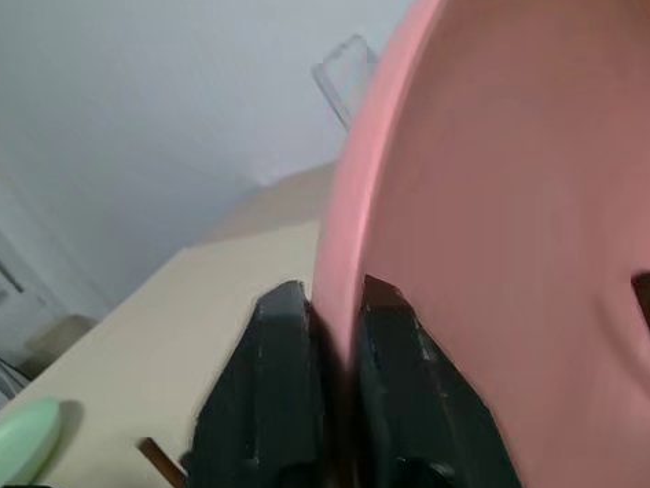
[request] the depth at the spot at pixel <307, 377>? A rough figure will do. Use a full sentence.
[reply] The depth at the spot at pixel <307, 377> is 0.07 m.
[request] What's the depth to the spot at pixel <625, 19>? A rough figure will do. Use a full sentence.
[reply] The range from the camera to the spot at pixel <625, 19> is 0.16 m.
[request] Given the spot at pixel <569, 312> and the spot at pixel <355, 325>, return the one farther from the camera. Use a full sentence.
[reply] Depth comparison of the spot at pixel <569, 312> and the spot at pixel <355, 325>: the farther is the spot at pixel <569, 312>.
